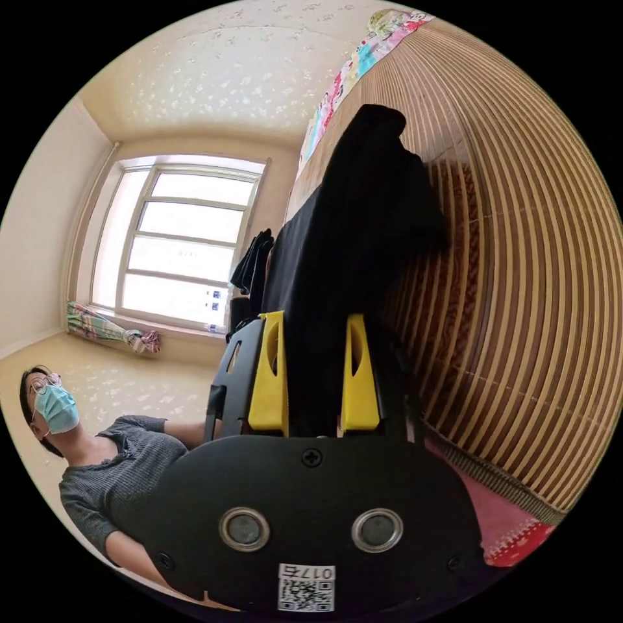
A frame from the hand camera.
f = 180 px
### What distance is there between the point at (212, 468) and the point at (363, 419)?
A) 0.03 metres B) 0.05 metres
B) 0.05 metres

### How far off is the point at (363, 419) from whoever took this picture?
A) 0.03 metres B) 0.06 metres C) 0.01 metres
B) 0.06 metres

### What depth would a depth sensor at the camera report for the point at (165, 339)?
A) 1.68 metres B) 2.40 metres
A) 1.68 metres

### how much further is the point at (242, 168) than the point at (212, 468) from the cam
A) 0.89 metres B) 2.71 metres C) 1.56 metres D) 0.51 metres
C) 1.56 metres

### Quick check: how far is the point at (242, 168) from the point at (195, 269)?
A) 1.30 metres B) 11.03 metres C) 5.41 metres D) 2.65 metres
A) 1.30 metres

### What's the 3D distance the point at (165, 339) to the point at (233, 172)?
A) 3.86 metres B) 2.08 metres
B) 2.08 metres

